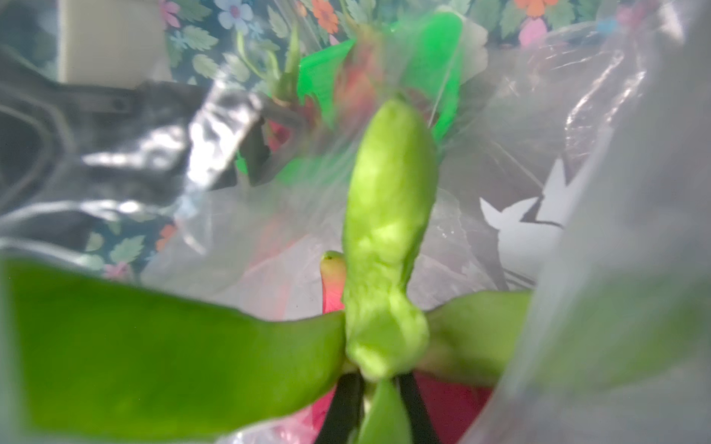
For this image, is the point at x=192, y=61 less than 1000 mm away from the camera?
yes
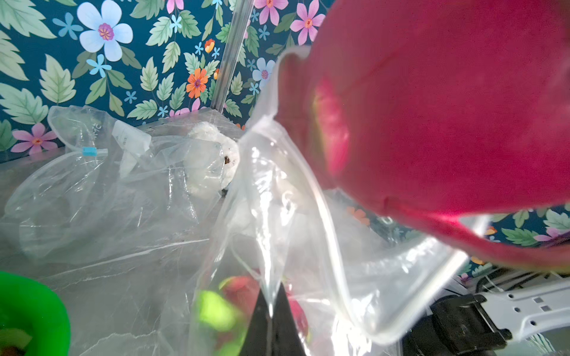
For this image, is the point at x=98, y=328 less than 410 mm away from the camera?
yes
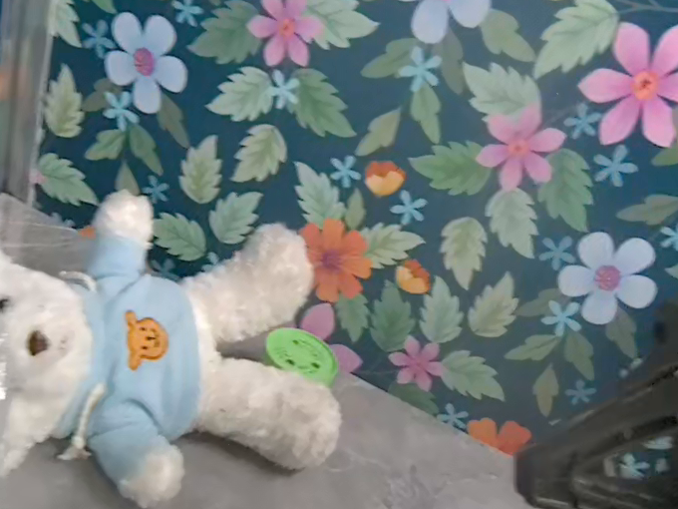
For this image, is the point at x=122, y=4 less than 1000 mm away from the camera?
yes
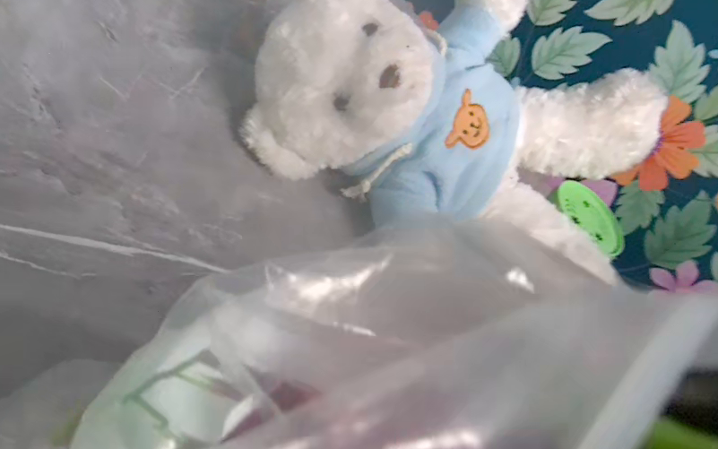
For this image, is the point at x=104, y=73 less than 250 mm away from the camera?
no
